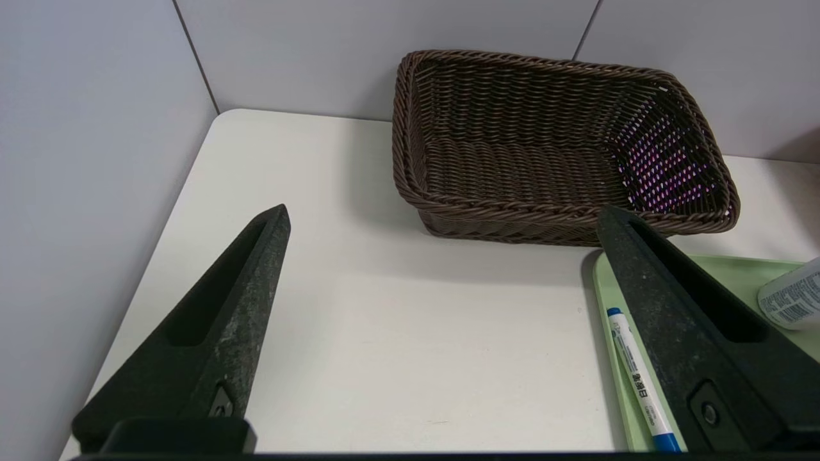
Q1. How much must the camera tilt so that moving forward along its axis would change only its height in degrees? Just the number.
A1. 34

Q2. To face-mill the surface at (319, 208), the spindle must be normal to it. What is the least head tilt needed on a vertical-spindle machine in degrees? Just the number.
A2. 0

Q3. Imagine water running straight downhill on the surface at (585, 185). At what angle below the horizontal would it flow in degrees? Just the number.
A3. 1

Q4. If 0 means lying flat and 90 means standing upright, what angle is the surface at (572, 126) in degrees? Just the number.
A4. 82

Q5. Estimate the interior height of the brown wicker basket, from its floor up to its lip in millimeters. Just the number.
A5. 96

